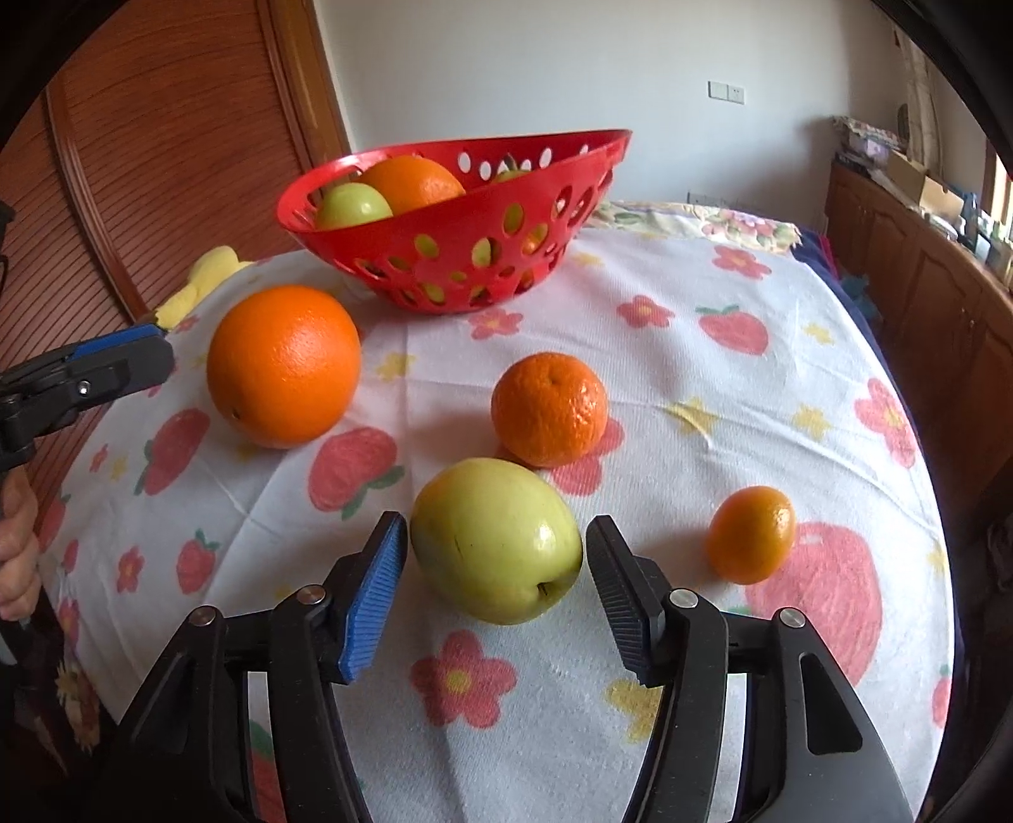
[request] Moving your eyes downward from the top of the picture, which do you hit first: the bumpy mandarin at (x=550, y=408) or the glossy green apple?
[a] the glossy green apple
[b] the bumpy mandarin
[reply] b
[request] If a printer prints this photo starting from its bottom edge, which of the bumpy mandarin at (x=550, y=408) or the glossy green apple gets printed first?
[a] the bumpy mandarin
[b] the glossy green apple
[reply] b
